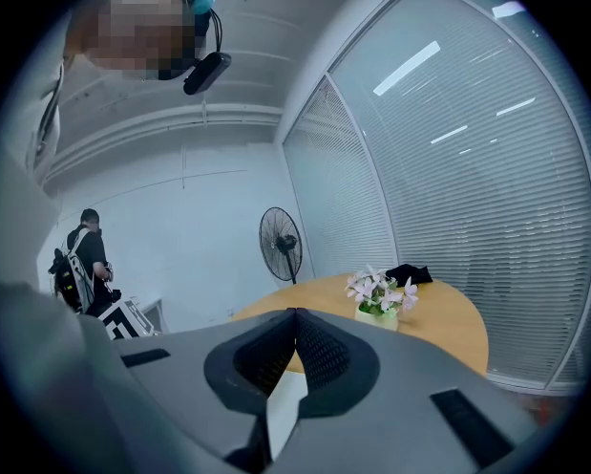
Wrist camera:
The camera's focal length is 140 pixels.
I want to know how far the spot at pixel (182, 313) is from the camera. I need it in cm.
Looks like 137.4cm.
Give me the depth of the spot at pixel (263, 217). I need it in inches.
Approximately 60.6in.
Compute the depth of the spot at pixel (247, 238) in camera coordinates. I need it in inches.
Its depth is about 69.2in.
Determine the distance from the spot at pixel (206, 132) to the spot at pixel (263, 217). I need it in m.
Just about 1.679m.
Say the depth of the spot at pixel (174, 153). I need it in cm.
It's 147.1cm away.
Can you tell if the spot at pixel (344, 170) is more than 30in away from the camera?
yes
